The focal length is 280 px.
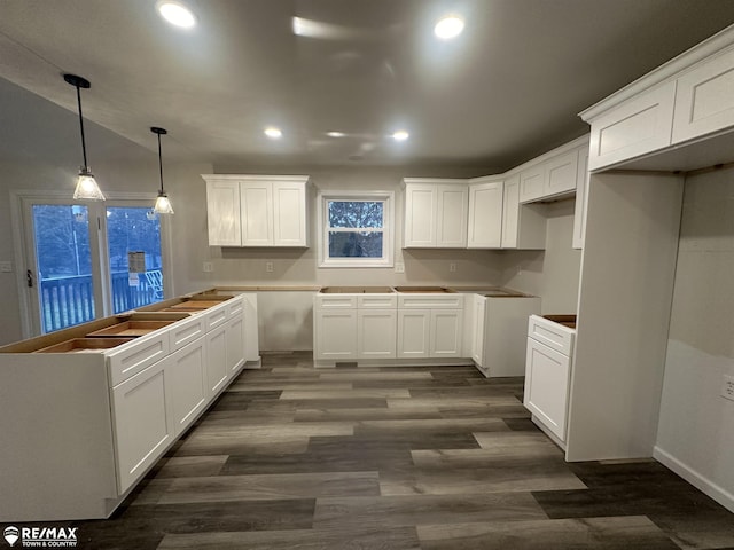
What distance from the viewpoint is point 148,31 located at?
4.59ft

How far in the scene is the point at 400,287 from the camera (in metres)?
3.98

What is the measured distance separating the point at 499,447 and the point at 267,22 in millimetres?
2928

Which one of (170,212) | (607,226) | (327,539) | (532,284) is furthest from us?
(532,284)

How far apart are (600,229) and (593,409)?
1.20 metres

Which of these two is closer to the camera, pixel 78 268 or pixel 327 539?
pixel 327 539

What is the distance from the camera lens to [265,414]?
8.02ft

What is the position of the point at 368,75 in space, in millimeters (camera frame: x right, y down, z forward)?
(11, -1242, 1761)

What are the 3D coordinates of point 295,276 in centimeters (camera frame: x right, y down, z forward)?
(-99, 2, 392)

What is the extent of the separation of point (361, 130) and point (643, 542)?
322 cm

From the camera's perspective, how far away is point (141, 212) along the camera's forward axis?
376 cm

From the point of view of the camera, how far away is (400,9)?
1.27 metres

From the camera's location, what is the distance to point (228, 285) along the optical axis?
387 centimetres

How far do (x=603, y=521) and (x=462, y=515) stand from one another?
737mm

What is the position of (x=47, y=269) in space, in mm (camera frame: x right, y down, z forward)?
(-4228, -68, 3756)

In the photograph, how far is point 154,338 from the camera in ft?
5.74

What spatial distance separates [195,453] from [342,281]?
8.11ft

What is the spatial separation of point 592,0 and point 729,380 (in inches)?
81.6

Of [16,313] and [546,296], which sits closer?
[546,296]

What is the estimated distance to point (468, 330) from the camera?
3381 millimetres

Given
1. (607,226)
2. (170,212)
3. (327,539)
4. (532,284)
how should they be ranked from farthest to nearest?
(532,284) → (170,212) → (607,226) → (327,539)

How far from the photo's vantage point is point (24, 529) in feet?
4.70
